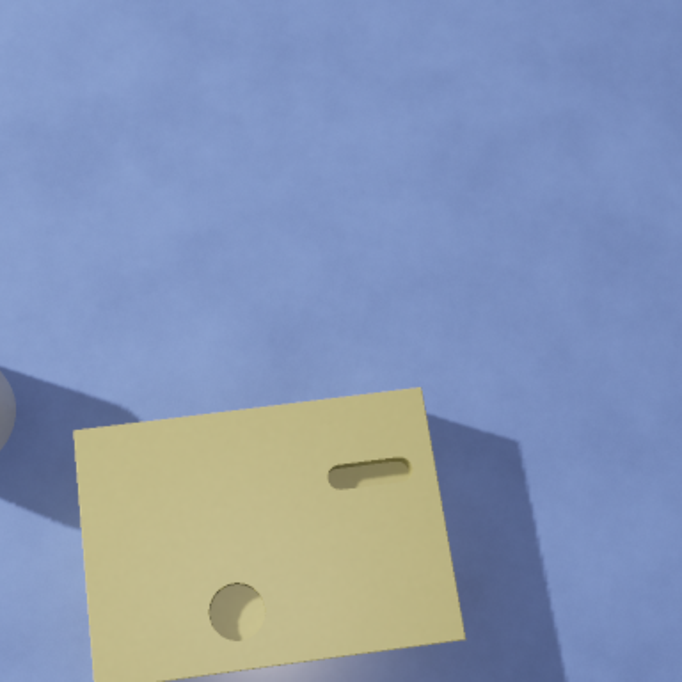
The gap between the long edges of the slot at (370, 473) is 1.2 centimetres.
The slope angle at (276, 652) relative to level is 0°.
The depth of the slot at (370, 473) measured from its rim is 1.1 centimetres.
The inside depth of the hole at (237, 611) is 1.1 centimetres.
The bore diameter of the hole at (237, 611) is 2.5 centimetres.
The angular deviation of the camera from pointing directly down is 17°.
